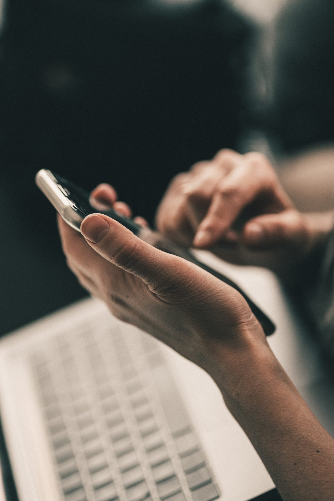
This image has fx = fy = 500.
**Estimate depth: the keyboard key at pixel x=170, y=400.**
50.6 cm

